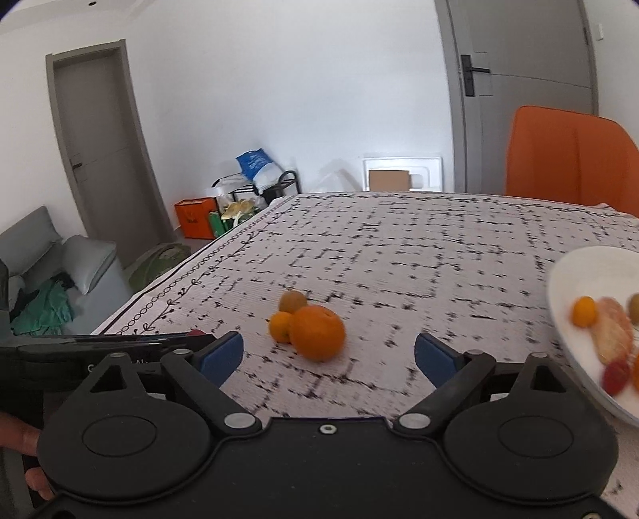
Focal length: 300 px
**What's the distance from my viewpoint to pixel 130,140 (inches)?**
79.6 in

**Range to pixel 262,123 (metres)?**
1.836 m

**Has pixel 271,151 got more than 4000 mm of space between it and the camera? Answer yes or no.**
no

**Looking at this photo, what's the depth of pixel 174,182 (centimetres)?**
239.8 cm

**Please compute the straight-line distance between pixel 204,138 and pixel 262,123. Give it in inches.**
22.6 in

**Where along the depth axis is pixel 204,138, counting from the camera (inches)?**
80.9 in

